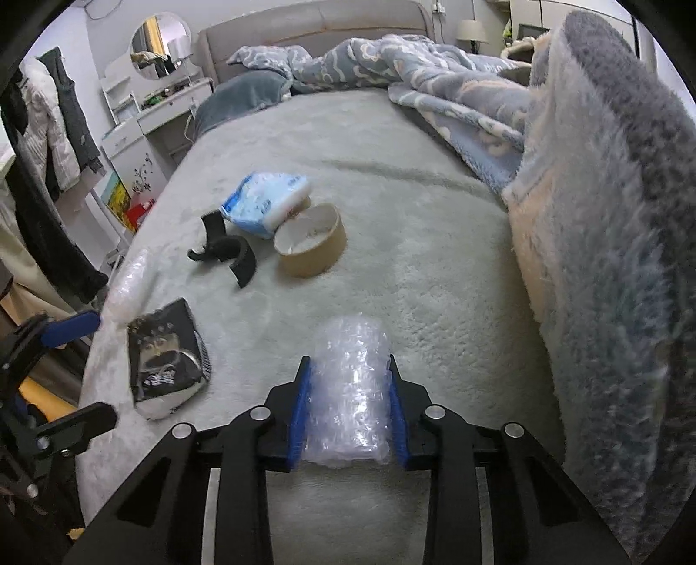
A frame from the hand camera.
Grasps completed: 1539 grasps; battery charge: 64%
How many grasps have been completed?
1539 grasps have been completed.
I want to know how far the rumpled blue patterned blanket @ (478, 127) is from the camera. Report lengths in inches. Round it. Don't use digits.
Nine inches.
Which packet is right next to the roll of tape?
the blue and white one
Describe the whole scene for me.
A black gripper with blue pads is around a bubble-wrapped item over a bed with a pale plush cover. A few small things lie on the bed, including a roll of tape and a curved black piece. Behind them are a rumpled blanket, a white dresser with a round mirror, and some hanging clothes.
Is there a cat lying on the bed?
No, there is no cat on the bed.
